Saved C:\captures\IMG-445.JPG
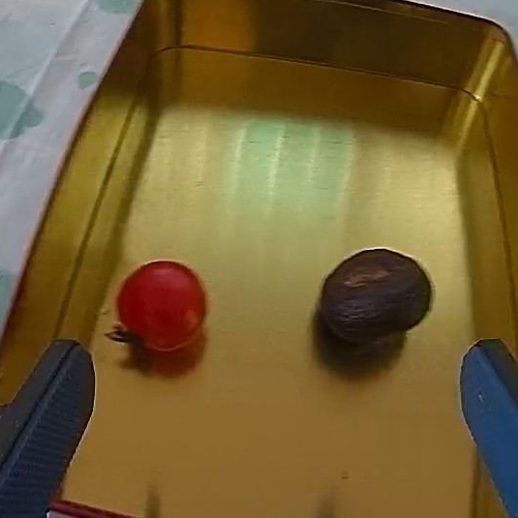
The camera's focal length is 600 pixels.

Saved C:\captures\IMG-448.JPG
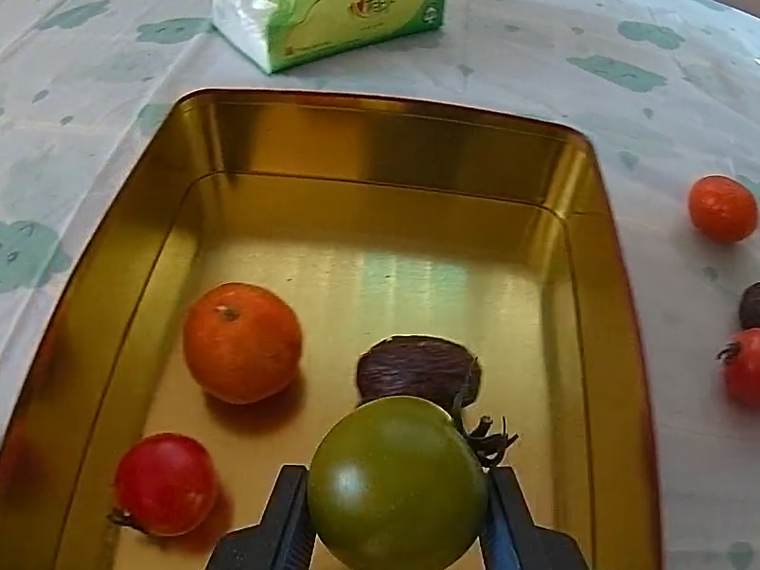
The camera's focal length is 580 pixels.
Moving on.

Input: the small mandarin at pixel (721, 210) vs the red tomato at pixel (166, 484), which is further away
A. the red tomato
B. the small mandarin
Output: B
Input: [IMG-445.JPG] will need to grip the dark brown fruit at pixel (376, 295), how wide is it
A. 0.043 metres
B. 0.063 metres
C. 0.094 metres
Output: A
